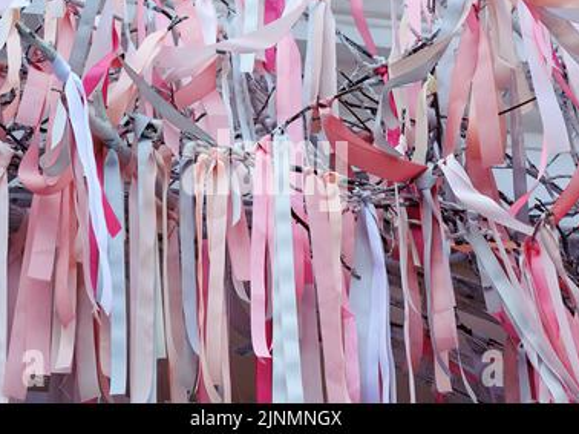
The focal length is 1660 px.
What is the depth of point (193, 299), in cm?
184.5
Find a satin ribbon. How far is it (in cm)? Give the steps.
Pixel: (143, 273)
Edge pixels: (143, 117), (143, 402)
Span in pixels = 402 - 117 = 285 px
True span ≈ 31.0 cm
Distance = focal length × true span / span in pixels = 1660 × 31.0 / 285 = 180.6 cm
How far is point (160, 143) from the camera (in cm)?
189.5
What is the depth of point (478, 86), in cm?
187.4
